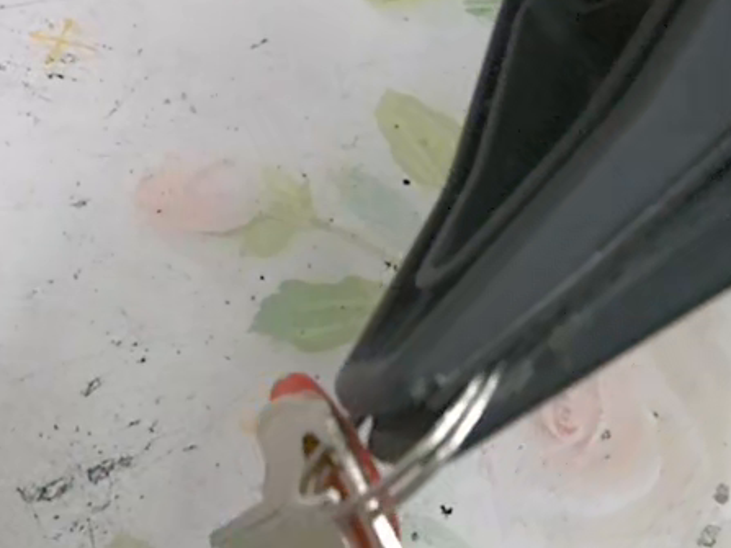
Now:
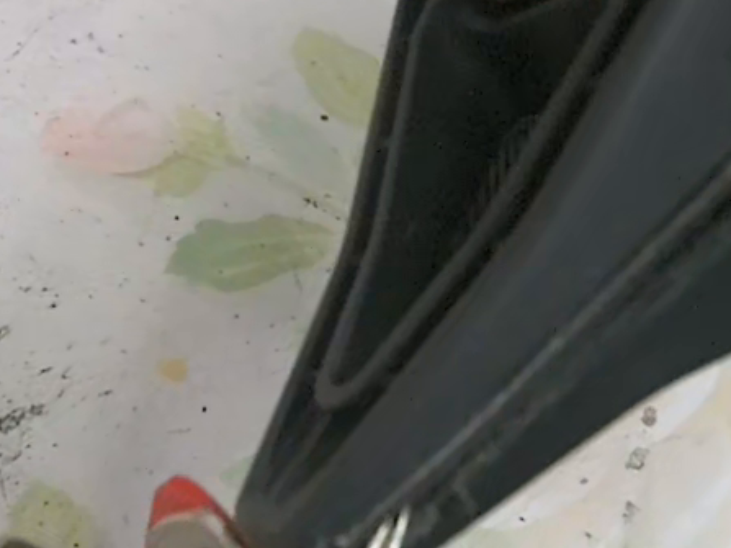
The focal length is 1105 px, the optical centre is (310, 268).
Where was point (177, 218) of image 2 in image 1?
[261, 278]
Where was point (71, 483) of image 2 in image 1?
[155, 534]
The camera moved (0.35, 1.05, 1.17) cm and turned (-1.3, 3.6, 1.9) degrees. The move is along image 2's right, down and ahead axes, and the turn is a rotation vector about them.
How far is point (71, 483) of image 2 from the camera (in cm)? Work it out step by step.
Match in image 1: (155, 534)
Lens distortion: small, but non-square pixels can throw off triangulation
Estimated depth ≈ 28.6 cm
